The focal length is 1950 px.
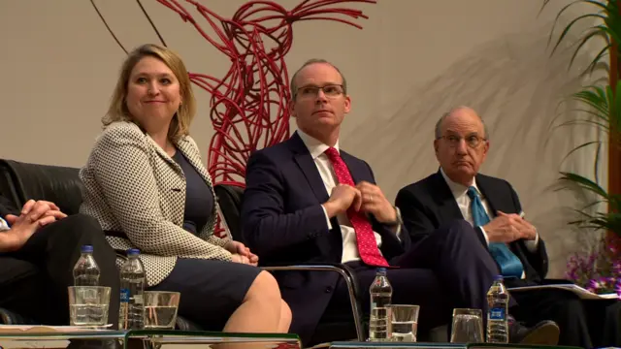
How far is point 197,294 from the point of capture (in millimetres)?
6012

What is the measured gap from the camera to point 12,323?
17.1 ft

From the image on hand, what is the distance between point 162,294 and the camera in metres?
4.86

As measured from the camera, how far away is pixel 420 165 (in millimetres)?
11852

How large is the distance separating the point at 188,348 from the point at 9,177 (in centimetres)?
304

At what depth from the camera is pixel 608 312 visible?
7.19 metres

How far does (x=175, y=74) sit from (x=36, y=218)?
121 cm

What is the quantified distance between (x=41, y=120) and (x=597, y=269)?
11.6 ft

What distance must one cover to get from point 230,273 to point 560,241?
20.0ft

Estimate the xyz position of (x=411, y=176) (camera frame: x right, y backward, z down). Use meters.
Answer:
(0.61, -11.81, 0.01)

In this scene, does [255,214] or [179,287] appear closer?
[179,287]

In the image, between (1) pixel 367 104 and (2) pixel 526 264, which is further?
(1) pixel 367 104

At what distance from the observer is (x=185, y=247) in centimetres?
623

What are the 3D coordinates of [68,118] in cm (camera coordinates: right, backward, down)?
(-123, -990, -28)

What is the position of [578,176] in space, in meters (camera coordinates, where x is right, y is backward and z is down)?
(1.62, -11.78, 0.01)

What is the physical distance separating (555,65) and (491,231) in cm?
441

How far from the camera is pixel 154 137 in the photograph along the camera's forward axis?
6.72m

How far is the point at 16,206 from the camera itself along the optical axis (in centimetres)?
645

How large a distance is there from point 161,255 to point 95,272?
0.84 meters

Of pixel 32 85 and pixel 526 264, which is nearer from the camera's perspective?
pixel 526 264

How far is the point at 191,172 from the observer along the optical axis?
6738 mm

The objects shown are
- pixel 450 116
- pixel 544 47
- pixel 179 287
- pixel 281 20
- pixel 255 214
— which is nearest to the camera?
pixel 179 287

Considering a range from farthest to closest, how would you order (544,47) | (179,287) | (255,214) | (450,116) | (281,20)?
(544,47) > (281,20) > (450,116) > (255,214) > (179,287)
